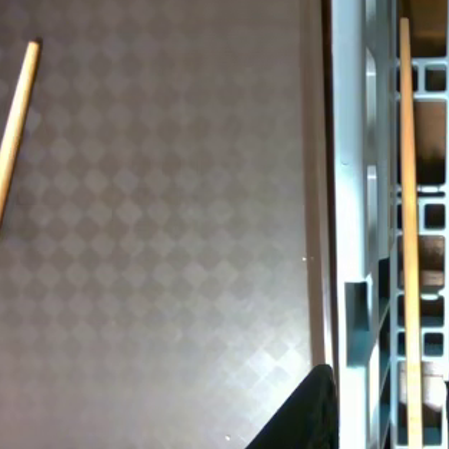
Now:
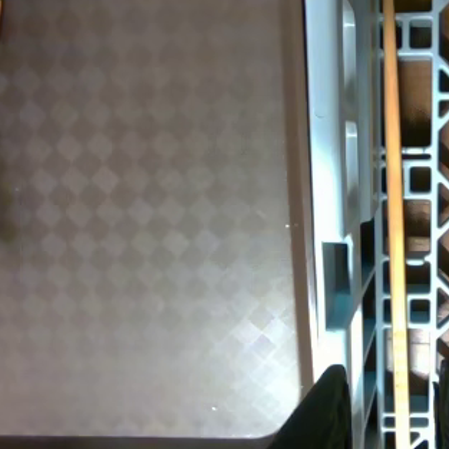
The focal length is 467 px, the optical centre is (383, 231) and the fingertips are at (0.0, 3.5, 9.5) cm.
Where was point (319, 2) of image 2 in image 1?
[345, 58]
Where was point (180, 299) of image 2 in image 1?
[198, 329]
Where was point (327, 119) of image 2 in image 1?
[352, 167]
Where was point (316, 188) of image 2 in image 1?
[339, 230]
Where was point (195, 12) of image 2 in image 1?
[220, 54]
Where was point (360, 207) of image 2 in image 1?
[378, 245]
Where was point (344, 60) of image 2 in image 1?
[367, 109]
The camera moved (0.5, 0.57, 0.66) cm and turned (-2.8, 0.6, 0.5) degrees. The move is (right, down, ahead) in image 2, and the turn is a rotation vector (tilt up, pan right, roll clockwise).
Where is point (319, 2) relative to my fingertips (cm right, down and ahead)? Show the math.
Same point in image 1: (345, 58)
Lens distortion: small
Without the rotation = (345, 58) rotated by (2.8, -0.6, -0.5) degrees = (338, 32)
Shift in y = 32 − 2 = 30 px
Pixels from centre = 32 − 231 = -199 px
Depth = (focal length × move down − pixels from centre × move ahead) / shift = (467 × 0.57 − (-199) × 0.66) / 30 = (266.19 − (-131.34)) / 30 = 397.53 / 30 = 13.3 cm
Right of the camera = (x − centre x) × depth / focal length = (319 − 383) × 13.3 / 467 = -1.8 cm
Down from the camera = (y − centre y) × depth / focal length = (2 − 231) × 13.3 / 467 = -6.5 cm
Offset = (right, down, depth) − fingertips = (-1.8, -6.5, 13.3) − (0.0, 3.5, 9.5) = (-1.8, -10.0, 3.8) cm
Between the fingers? no
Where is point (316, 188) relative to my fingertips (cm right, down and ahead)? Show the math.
Same point in image 1: (339, 230)
Lens distortion: small
Without the rotation = (339, 230) rotated by (2.8, -0.6, -0.5) degrees = (334, 208)
Shift in y = 208 − 188 = 20 px
Pixels from centre = 208 − 231 = -23 px
Depth = (focal length × move down − pixels from centre × move ahead) / shift = (467 × 0.57 − (-23) × 0.66) / 20 = (266.19 − (-15.18)) / 20 = 281.37 / 20 = 14.1 cm
Right of the camera = (x − centre x) × depth / focal length = (316 − 383) × 14.1 / 467 = -2.0 cm
Down from the camera = (y − centre y) × depth / focal length = (188 − 231) × 14.1 / 467 = -1.3 cm
Offset = (right, down, depth) − fingertips = (-2.0, -1.3, 14.1) − (0.0, 3.5, 9.5) = (-2.0, -4.8, 4.6) cm
Between the fingers? no
